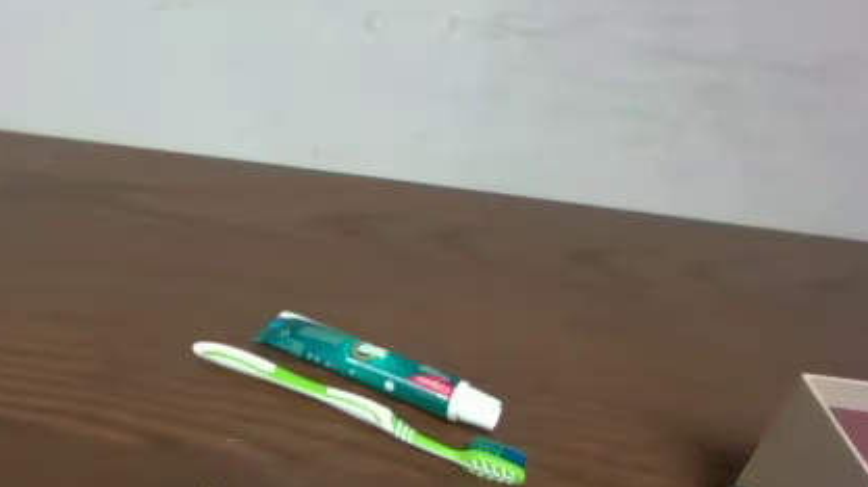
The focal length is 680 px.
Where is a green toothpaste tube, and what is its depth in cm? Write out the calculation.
Position in the image: (427, 388)
Edges: (270, 325), (498, 416)
Size in the image = sqrt((498 - 270)**2 + (416 - 325)**2) = 245 px
Real size ~ 13.8 cm
Depth = focal length * real size / size in the image = 680 * 13.8 / 245 = 38.3 cm
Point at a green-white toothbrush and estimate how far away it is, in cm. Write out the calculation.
Position in the image: (492, 460)
Edges: (193, 352), (526, 473)
Size in the image = sqrt((526 - 193)**2 + (473 - 352)**2) = 354 px
Real size ~ 18.4 cm
Depth = focal length * real size / size in the image = 680 * 18.4 / 354 = 35.3 cm
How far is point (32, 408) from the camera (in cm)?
32.9
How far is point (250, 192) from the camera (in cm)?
56.3
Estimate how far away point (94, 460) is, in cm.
30.6
